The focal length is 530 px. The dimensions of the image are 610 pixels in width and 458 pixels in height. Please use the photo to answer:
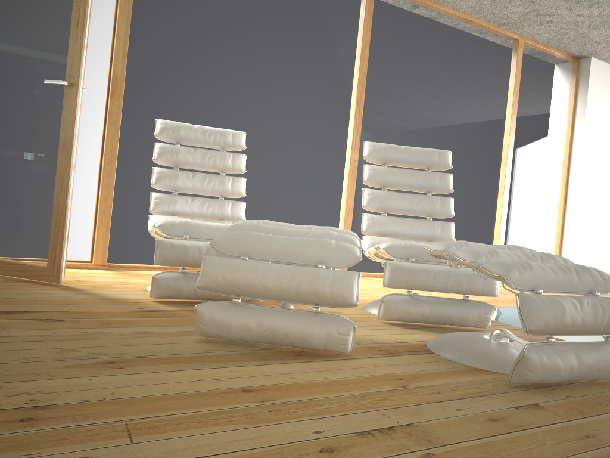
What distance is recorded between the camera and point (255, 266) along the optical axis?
1833mm

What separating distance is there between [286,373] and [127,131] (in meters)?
2.36

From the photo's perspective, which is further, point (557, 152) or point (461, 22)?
point (557, 152)

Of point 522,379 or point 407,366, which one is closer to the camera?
point 522,379

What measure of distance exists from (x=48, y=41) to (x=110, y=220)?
115 cm

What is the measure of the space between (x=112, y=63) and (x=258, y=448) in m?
2.91

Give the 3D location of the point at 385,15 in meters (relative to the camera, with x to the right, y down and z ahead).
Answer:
(0.67, -1.65, 4.42)

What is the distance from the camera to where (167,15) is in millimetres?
3512

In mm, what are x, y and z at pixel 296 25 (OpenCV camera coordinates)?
(-61, -1424, 4008)

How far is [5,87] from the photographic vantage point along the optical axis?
2.75 metres

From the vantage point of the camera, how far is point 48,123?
2.68 meters

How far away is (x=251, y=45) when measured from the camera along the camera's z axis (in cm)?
383

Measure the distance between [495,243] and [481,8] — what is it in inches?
87.2

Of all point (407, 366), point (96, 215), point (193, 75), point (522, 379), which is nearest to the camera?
point (522, 379)

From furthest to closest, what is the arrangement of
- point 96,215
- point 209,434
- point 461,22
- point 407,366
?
point 461,22 → point 96,215 → point 407,366 → point 209,434

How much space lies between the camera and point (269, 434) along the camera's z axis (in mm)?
1150

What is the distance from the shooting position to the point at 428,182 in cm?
320

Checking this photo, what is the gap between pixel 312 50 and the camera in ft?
13.4

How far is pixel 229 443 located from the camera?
1.09 metres

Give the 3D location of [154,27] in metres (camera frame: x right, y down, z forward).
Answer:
(-0.99, -1.22, 3.48)

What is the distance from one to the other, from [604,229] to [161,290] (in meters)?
5.32

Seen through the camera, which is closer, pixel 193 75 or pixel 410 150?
pixel 410 150

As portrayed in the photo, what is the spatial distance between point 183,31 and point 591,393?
3.13 metres
